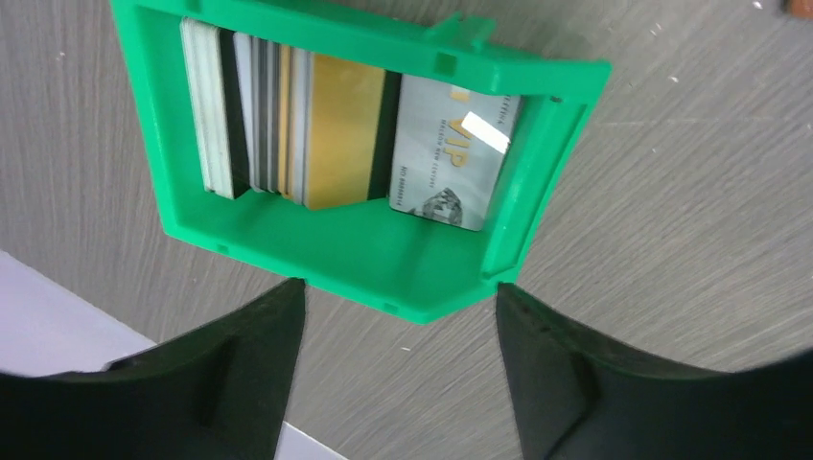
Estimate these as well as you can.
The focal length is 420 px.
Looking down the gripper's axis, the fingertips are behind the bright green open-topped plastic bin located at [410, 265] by 38 millimetres.
